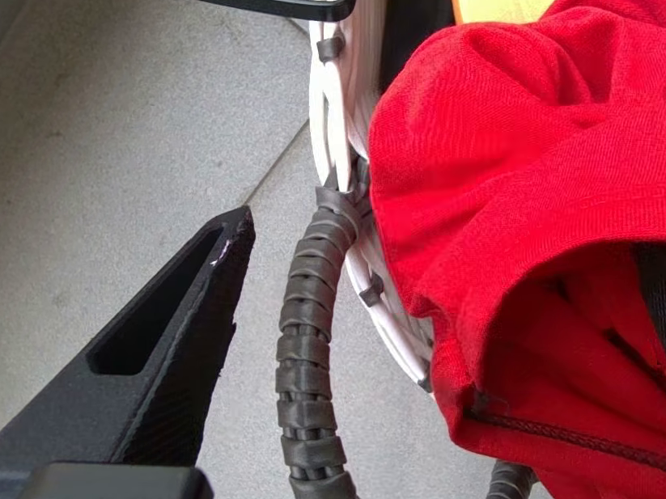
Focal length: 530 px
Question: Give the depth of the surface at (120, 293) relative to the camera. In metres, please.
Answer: 0.548 meters from the camera.

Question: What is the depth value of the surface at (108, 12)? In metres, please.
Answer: Depth: 0.483 meters.

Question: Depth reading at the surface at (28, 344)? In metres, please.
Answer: 0.564 meters or so.

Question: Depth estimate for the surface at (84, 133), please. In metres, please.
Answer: It's 0.511 meters away.

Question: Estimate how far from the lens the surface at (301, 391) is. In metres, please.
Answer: The surface at (301, 391) sits about 0.120 meters away.

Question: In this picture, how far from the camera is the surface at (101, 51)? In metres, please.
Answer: Around 0.492 meters.

